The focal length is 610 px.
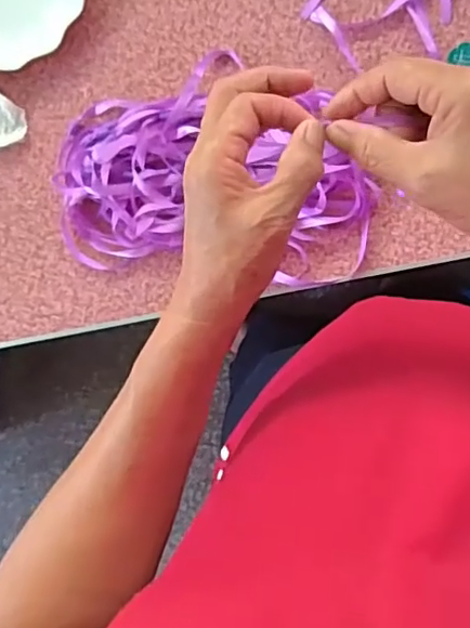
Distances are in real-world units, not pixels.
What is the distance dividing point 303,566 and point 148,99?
1.666ft

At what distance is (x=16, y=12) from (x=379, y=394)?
545mm

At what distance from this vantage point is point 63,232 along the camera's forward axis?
0.658 metres

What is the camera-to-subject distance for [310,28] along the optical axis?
570 mm

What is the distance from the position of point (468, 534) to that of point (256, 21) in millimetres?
521

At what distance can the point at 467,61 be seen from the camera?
21.40 inches

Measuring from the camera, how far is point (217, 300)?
328mm

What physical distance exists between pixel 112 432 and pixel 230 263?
119 mm

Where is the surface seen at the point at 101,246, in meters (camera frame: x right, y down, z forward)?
(-0.136, -0.075, 0.658)

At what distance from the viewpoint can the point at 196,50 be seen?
0.599m

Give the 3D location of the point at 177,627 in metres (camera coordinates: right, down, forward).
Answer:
(-0.017, 0.102, 0.226)

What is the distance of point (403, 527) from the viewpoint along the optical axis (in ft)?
0.777

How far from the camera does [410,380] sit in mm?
366

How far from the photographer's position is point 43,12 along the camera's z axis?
2.044ft

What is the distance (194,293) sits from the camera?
0.336m

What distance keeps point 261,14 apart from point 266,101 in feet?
1.041

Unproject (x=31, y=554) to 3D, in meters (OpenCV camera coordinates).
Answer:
(-0.107, 0.127, 0.371)
